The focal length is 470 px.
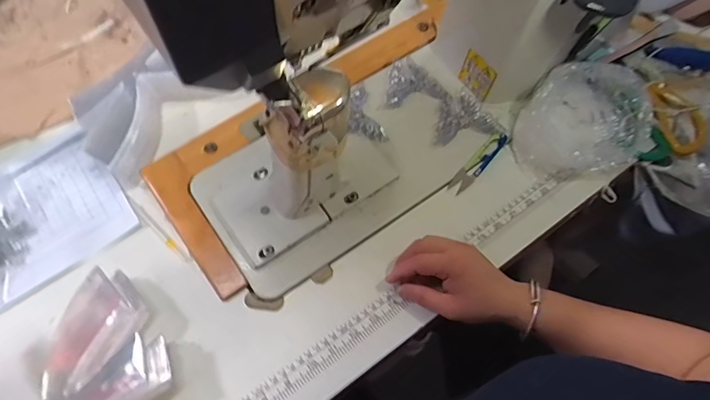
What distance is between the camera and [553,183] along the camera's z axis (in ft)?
1.854

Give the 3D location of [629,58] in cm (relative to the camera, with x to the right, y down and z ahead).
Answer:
(35.8, -18.4, 61.4)

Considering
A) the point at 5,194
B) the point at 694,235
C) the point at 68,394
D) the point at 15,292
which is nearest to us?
the point at 68,394

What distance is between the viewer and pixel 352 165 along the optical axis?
0.543m

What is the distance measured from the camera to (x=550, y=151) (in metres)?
0.543

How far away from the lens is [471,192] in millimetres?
559

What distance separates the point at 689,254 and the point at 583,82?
32.7 cm

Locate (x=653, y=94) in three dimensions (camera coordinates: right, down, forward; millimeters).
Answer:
(390, -137, 614)

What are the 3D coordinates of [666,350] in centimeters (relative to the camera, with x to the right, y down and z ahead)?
(28.0, 13.5, 42.3)

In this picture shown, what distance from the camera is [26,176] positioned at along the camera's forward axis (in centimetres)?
57.7

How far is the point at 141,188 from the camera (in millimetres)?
571

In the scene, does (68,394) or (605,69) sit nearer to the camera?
(68,394)

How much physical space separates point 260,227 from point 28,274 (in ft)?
0.839

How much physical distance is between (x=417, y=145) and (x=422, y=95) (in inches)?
3.10

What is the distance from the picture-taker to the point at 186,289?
50.5 cm

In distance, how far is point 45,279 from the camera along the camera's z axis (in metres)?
0.512

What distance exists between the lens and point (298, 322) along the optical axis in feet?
1.596

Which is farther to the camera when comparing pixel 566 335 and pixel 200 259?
pixel 200 259

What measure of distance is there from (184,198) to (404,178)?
0.256 metres

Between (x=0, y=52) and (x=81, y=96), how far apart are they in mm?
239

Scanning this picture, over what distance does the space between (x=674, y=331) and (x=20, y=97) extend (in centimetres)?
83.1

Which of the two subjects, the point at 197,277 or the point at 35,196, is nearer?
the point at 197,277

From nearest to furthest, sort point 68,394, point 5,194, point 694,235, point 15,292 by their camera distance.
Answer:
point 68,394
point 15,292
point 5,194
point 694,235
